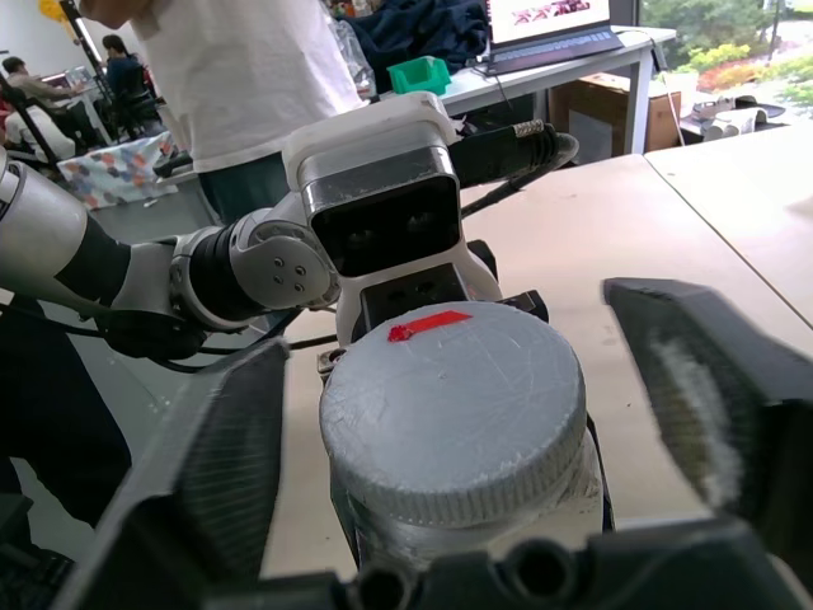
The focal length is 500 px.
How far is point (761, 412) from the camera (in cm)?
6.1
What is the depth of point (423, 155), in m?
0.14
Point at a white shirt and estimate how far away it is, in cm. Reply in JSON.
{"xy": [249, 70], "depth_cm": 91.7}
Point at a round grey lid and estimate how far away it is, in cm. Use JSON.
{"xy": [452, 425], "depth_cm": 8.1}
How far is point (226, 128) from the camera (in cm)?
94.7
